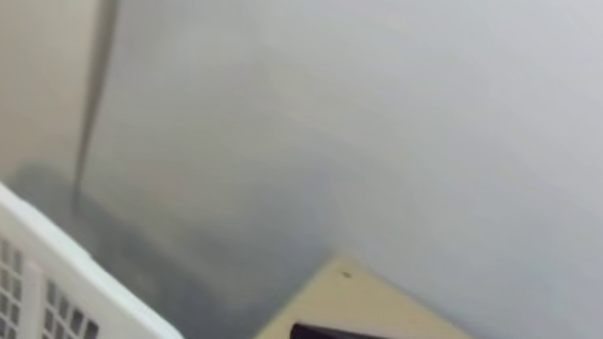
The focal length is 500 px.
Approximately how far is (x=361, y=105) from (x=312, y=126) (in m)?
0.061

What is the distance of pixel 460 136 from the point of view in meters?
0.475

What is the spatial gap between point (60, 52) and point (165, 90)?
203 millimetres

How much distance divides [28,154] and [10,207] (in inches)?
14.32

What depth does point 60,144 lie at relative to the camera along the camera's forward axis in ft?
2.310

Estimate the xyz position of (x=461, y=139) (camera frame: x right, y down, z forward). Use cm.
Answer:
(16.0, -3.0, 47.5)

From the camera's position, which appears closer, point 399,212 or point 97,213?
point 399,212

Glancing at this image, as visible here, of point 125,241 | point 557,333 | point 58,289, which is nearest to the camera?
point 58,289

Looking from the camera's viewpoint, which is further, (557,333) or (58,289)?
(557,333)

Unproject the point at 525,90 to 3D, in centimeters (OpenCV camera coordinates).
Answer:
(21.7, -7.5, 43.6)

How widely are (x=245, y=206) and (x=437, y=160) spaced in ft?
0.771

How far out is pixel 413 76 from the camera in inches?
18.73

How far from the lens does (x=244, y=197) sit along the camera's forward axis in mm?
590

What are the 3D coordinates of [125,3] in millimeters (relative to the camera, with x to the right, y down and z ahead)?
(-211, -214, 581)

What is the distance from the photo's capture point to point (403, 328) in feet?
1.590

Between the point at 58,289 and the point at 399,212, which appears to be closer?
the point at 58,289

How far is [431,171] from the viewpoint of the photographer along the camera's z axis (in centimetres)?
49.6

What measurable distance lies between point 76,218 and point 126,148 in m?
0.182

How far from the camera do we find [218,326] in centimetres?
66.1

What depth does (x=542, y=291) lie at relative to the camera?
47.7 centimetres

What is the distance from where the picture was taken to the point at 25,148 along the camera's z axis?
744 millimetres

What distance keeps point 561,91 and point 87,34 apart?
1.916 feet

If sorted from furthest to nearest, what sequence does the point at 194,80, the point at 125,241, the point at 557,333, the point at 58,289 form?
the point at 125,241 > the point at 194,80 > the point at 557,333 > the point at 58,289
